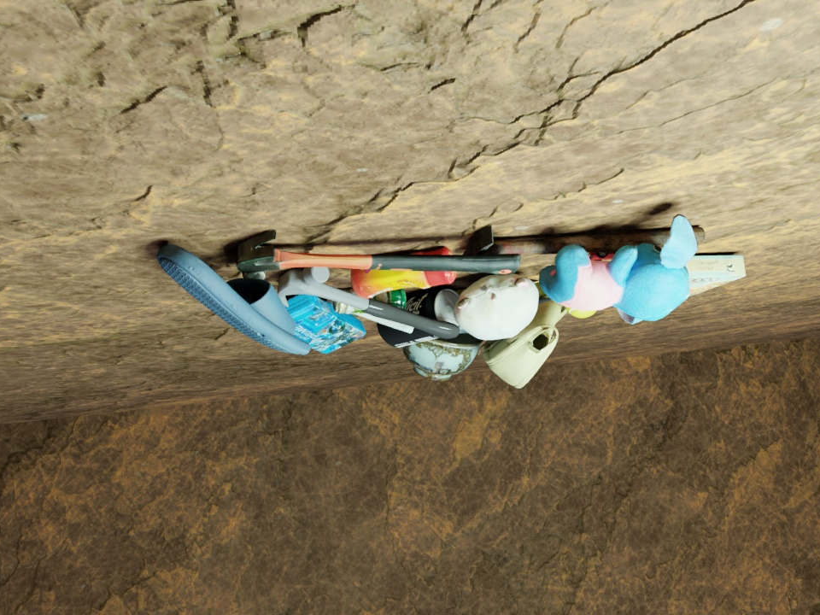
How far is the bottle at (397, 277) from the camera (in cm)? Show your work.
Endpoints: (352, 290), (456, 272)
Real size ≈ 13.8 cm
Size in pixels = √((456 - 352)² + (290 - 272)²) = 106 px
Focal length ≈ 780 px
Depth = focal length · real size / size in pixels = 780 · 13.8 / 106 = 101.5 cm
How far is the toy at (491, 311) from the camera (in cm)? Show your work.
Endpoints: (455, 308), (538, 308)
Real size ≈ 13.4 cm
Size in pixels = 538 - 455 = 83 px
Depth = focal length · real size / size in pixels = 780 · 13.4 / 83 = 125.9 cm
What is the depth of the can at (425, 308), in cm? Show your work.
Endpoints: (377, 327), (455, 301)
Real size ≈ 13.8 cm
Size in pixels = √((455 - 377)² + (327 - 301)²) = 82 px
Depth = focal length · real size / size in pixels = 780 · 13.8 / 82 = 131.3 cm
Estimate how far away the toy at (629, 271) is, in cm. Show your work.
Endpoints: (540, 287), (697, 245)
Real size ≈ 20.9 cm
Size in pixels = √((697 - 540)² + (287 - 245)²) = 163 px
Depth = focal length · real size / size in pixels = 780 · 20.9 / 163 = 100.0 cm
